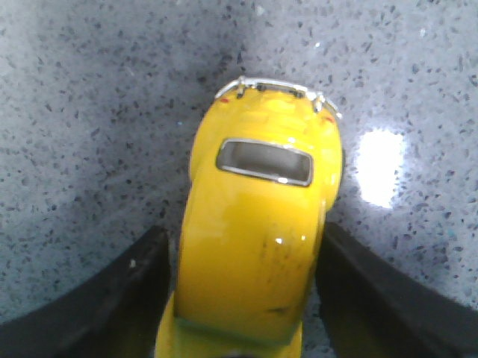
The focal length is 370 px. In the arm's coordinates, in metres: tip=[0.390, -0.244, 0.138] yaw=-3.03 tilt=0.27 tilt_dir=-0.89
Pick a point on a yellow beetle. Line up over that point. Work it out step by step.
Yellow beetle: pixel (266, 167)
Where the gripper would land: (238, 268)
Gap right in the picture ~ 0.007 m
Gap up in the picture ~ 0.034 m
Picture right, in the arm's axes = (cos(yaw), sin(yaw)) = (cos(-3.03), sin(-3.03)) = (-0.994, -0.111)
Picture up, in the arm's axes = (-sin(yaw), cos(yaw)) = (0.111, -0.994)
Move = gap right * picture right + gap up * picture up = 0.007 * (-0.994, -0.111) + 0.034 * (0.111, -0.994) = (-0.003, -0.035) m
Target = tip + move = (0.390, -0.244) + (-0.003, -0.035) = (0.387, -0.279) m
Length of the move = sqrt((-0.003)**2 + (-0.035)**2) = 0.035 m
Lined up before moving (within 0.02 m)? 0.035 >= 0.02, so no
